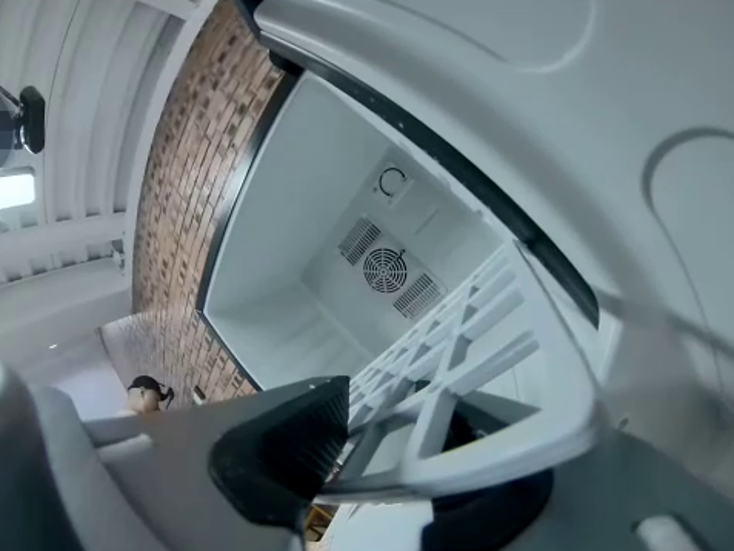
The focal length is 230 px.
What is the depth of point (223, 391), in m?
1.015
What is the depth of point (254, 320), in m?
0.365
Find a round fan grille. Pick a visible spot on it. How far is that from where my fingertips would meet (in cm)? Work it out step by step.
Where the fingertips would meet: at (371, 376), depth ≈ 10.7 cm
Round fan grille: at (385, 268), depth ≈ 40.3 cm
Ahead = object depth − fingertip depth = 40.3 − 10.7 = 29.6 cm
Right of the fingertips ≈ 0.6 cm
Down from the fingertips ≈ -5.1 cm
Total distance = √(ahead² + right² + down²) = √(29.6² + 0.6² + (-5.1)²) = 30.0 cm
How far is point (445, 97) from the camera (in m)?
0.071
